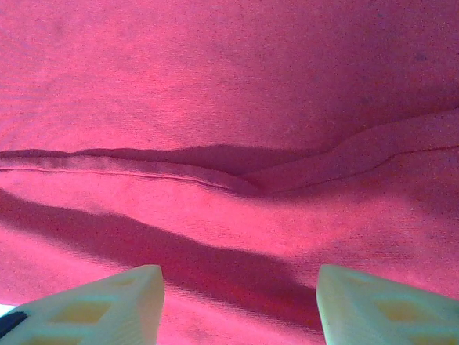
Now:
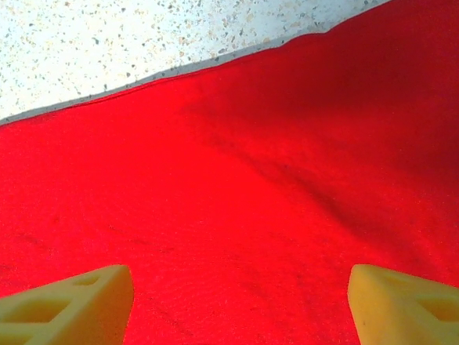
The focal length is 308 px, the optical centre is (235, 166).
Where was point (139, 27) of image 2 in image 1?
out of view
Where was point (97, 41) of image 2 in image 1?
out of view
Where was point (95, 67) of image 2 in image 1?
out of view
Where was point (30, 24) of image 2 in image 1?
out of view
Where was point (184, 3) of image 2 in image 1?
out of view
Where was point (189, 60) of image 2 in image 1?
out of view
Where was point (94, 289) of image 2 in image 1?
on the gripper
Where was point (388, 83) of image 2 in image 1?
out of view
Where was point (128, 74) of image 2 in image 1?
out of view
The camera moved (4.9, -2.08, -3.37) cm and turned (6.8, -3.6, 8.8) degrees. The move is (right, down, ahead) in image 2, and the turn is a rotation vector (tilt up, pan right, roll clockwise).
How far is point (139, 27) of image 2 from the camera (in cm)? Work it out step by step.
In image 1: out of view, so can't triangulate
Estimated depth ≈ 18.9 cm
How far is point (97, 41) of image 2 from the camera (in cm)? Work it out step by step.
In image 1: out of view, so can't triangulate
Estimated depth ≈ 20.3 cm
